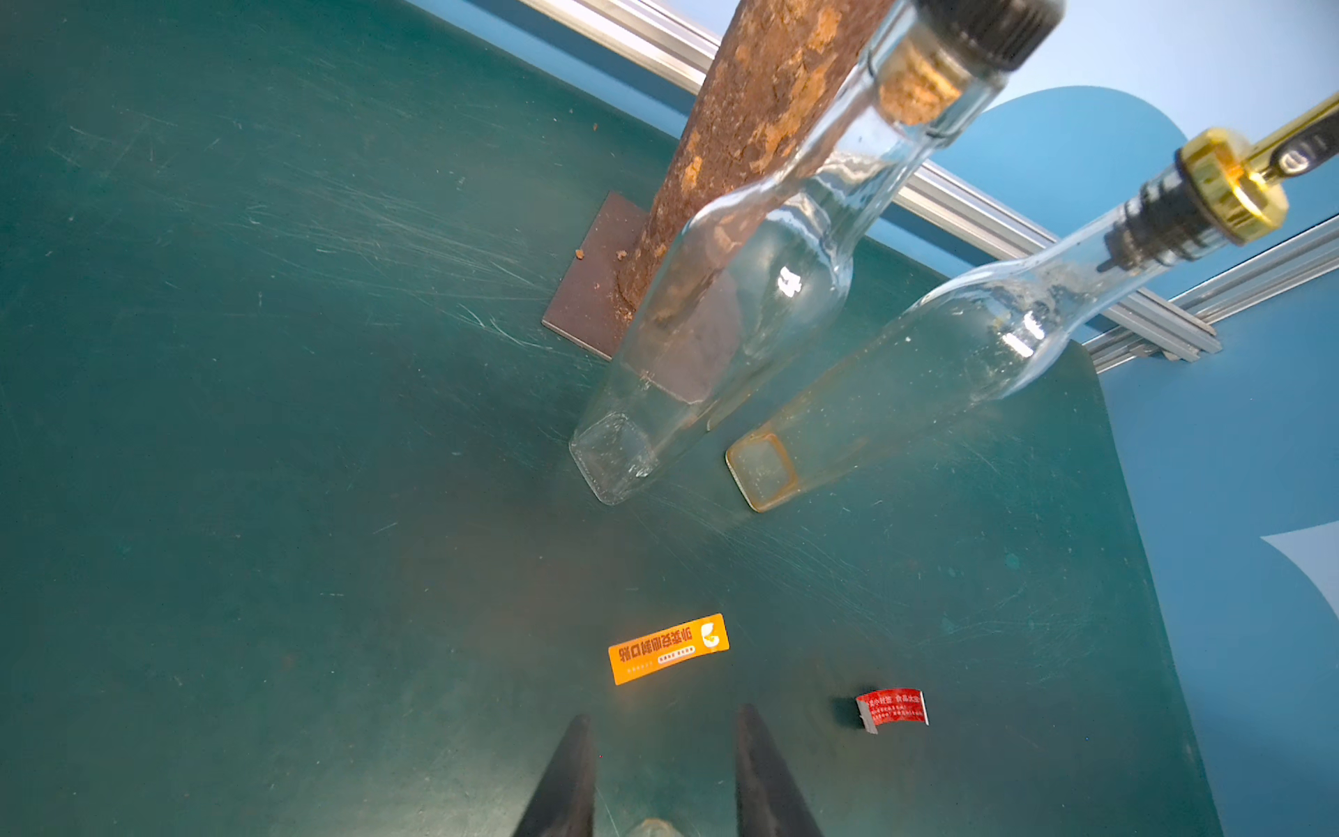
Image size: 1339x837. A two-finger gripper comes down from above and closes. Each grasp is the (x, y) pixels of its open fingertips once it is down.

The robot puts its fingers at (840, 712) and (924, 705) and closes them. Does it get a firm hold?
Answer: Yes

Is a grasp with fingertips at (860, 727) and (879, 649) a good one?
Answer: No

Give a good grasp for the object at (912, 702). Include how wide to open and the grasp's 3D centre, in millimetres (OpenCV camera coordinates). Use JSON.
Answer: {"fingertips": [[848, 728], [916, 687]], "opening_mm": 71, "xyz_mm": [158, 167, 332]}

